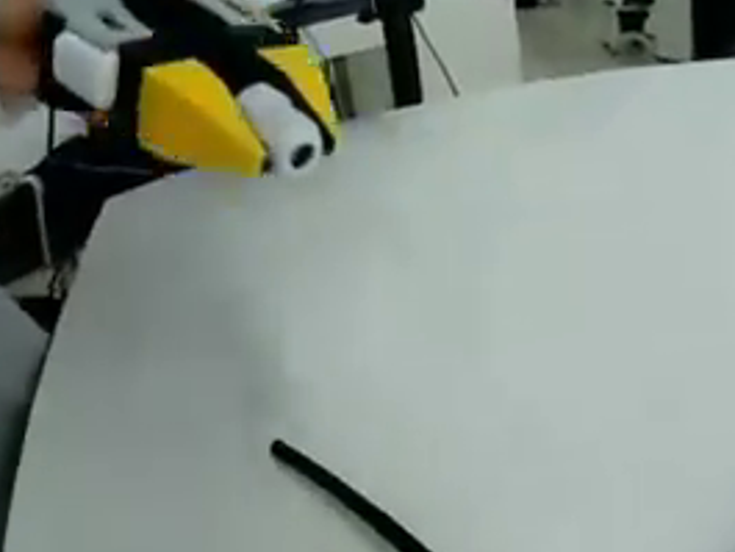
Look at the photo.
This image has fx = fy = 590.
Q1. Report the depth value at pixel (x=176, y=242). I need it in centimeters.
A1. 41.4 centimetres

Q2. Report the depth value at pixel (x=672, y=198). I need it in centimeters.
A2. 32.9 centimetres

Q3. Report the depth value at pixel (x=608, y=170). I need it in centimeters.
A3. 38.0 centimetres

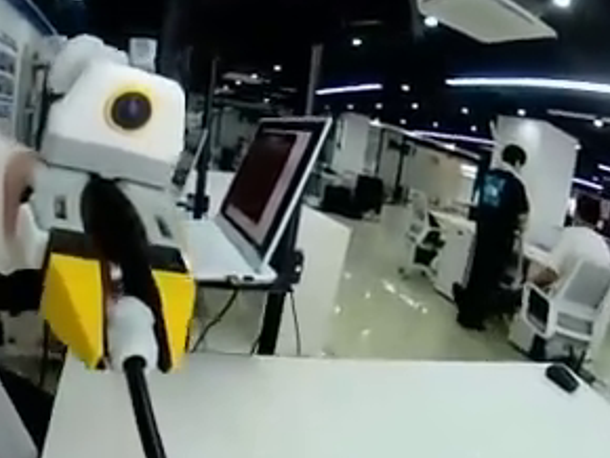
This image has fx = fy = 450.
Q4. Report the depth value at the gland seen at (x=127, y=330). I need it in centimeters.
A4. 15.6 centimetres

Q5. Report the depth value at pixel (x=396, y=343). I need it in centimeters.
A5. 294.4 centimetres

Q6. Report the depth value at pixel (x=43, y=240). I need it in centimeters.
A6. 17.5 centimetres

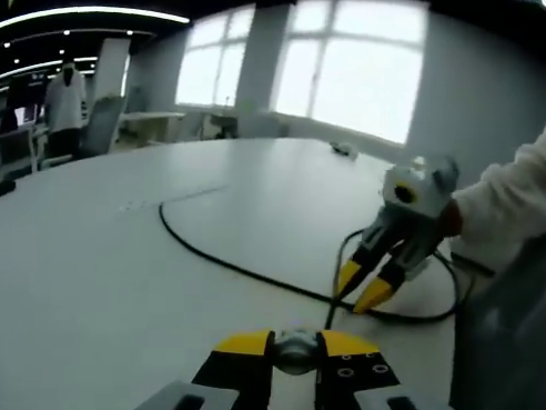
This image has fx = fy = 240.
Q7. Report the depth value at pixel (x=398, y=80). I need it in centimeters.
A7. 186.9 centimetres

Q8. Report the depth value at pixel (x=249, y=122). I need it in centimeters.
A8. 155.0 centimetres

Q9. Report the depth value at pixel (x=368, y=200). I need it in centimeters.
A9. 69.7 centimetres

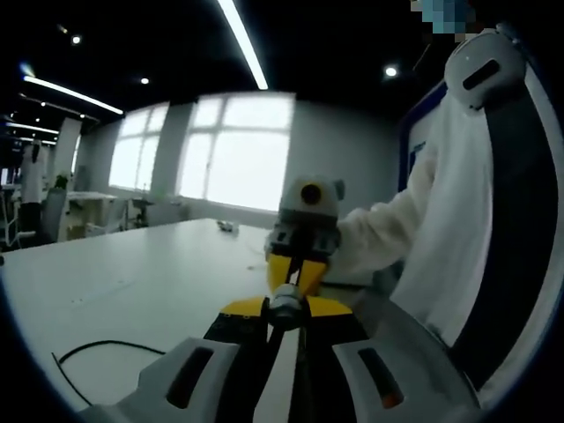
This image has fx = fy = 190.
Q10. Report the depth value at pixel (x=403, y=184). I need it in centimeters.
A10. 204.2 centimetres

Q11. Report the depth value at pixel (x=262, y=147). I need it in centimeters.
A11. 242.3 centimetres

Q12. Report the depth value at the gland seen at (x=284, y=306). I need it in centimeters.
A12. 10.4 centimetres

